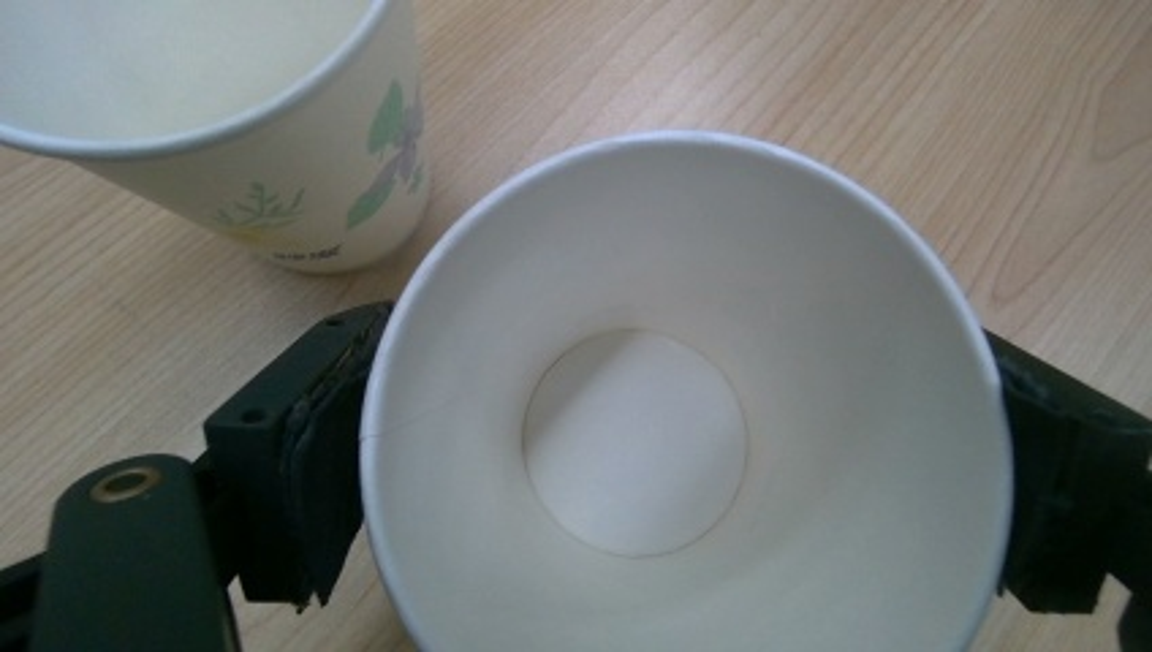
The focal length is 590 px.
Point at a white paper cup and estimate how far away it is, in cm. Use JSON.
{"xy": [639, 449], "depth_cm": 13.3}
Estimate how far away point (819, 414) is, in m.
0.099
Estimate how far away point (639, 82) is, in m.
0.167
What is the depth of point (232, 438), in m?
0.064
